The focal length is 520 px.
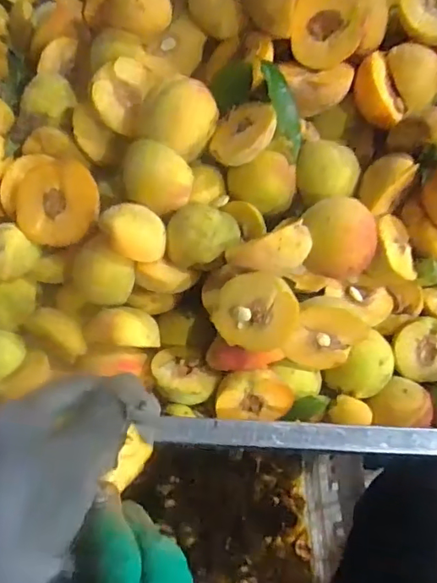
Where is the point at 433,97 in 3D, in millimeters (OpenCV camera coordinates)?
(190, -169, 486)

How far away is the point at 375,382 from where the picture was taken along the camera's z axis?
0.44 meters

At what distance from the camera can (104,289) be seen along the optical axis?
0.43m

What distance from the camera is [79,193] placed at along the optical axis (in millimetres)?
453

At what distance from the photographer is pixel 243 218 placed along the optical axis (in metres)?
0.45

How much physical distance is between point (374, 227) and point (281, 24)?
0.593 feet

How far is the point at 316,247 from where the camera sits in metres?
0.42

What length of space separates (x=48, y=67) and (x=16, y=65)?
0.06 m

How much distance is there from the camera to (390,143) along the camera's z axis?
462 mm

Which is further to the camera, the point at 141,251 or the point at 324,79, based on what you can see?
the point at 324,79

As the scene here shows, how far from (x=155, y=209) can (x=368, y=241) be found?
6.93 inches

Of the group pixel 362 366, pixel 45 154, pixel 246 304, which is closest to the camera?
pixel 246 304

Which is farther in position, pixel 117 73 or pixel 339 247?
pixel 117 73

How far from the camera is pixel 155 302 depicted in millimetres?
454

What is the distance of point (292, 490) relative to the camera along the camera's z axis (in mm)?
744

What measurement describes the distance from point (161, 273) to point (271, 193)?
0.12 m

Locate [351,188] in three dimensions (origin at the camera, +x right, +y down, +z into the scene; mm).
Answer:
(113, -86, 459)

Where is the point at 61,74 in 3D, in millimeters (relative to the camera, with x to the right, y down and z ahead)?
(-156, -212, 537)

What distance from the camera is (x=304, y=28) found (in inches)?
18.23

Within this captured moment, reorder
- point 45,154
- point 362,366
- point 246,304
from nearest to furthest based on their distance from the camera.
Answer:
point 246,304 → point 362,366 → point 45,154

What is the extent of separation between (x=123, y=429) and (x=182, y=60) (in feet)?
1.20

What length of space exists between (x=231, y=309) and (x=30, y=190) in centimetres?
21.3

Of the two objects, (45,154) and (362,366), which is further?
(45,154)
